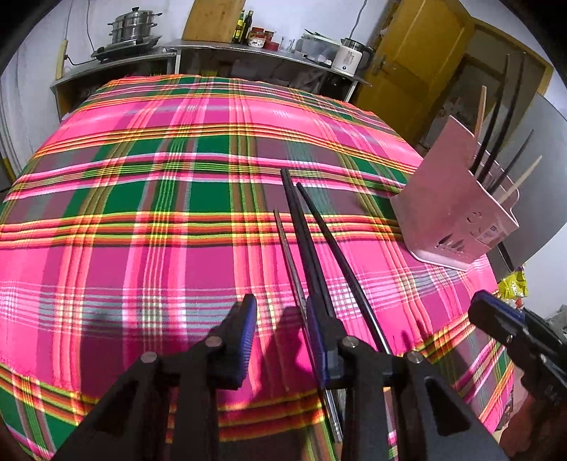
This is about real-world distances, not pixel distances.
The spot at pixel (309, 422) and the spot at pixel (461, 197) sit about 21.5 cm from each other.
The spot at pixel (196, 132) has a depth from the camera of 21.7 cm.
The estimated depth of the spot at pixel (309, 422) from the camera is 9.9 cm.
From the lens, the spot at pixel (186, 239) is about 14.7 cm away.
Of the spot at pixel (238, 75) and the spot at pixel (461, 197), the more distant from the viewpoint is the spot at pixel (238, 75).
